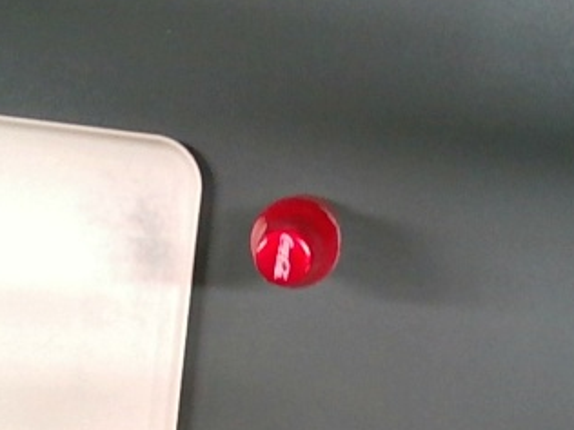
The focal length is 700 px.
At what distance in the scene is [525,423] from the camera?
1.646ft

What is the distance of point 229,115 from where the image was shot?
50.4cm

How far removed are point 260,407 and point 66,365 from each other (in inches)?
5.89

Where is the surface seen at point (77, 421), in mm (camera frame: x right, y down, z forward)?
(-160, 158, 518)

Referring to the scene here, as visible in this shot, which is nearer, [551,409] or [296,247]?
[296,247]

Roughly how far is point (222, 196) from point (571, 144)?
0.808ft

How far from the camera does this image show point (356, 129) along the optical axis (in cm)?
50.0

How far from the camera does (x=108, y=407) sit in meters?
0.516

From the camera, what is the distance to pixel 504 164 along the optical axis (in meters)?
0.495

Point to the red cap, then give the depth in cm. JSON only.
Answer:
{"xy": [295, 244], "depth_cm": 32.4}

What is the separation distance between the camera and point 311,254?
327 mm

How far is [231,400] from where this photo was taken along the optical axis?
0.512m

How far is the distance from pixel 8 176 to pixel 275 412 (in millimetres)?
261

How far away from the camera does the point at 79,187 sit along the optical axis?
0.511 meters

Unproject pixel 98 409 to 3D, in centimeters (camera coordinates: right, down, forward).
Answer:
(-14.2, 14.7, 51.6)

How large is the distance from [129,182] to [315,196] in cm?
13.3

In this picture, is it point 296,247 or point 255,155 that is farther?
point 255,155
